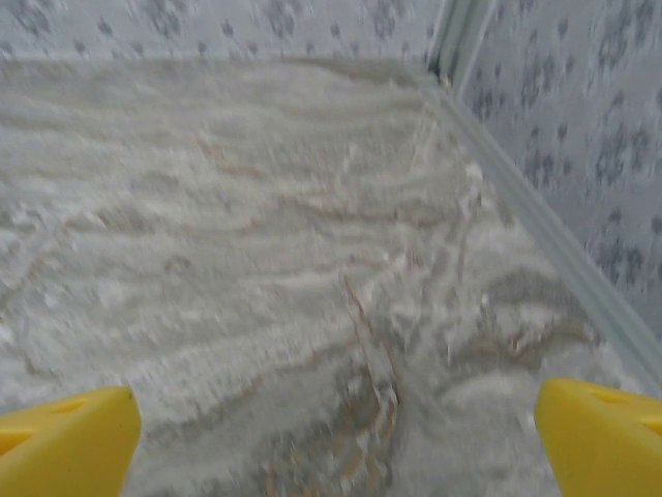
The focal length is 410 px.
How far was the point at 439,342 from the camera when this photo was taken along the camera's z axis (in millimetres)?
218

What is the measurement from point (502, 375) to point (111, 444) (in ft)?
0.61

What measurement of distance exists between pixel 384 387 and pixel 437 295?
0.07 meters

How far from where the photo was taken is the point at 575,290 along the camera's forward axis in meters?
0.25

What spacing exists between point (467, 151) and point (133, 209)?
0.26 meters

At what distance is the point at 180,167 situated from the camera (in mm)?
289

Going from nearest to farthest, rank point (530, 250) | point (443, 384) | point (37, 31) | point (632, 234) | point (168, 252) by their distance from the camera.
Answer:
point (443, 384) → point (168, 252) → point (530, 250) → point (632, 234) → point (37, 31)

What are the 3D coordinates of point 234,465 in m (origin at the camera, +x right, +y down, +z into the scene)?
(-0.041, 0.091, 0.169)

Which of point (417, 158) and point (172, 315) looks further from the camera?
point (417, 158)

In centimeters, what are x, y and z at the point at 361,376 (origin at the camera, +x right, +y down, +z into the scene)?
(1.4, 6.3, 20.0)

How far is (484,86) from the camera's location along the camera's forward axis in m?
0.44

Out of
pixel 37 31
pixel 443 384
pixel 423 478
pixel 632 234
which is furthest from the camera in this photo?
pixel 37 31

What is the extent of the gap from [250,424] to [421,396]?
0.269 feet

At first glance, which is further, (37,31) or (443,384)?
(37,31)

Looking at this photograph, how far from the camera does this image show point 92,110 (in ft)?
1.06

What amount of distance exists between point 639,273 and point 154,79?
0.43m

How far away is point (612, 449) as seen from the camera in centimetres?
7.0

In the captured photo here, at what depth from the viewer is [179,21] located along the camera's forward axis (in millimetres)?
396

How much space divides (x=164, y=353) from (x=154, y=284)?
0.04m

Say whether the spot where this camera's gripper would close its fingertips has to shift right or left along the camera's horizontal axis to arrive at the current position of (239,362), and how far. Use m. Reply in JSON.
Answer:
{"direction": "left", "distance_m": 0.047}

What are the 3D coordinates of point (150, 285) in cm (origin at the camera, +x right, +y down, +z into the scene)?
(-10.0, 2.0, 22.2)

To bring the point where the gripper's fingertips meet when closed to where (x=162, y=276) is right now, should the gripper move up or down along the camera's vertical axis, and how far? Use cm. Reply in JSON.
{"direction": "up", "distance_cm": 2.0}

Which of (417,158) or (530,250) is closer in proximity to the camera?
(530,250)

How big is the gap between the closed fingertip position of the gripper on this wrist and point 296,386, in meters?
0.11

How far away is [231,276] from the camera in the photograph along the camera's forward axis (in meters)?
0.23

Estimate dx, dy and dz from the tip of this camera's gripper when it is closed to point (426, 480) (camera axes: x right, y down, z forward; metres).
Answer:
(0.039, 0.064, 0.079)

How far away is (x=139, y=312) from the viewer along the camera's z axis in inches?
8.27
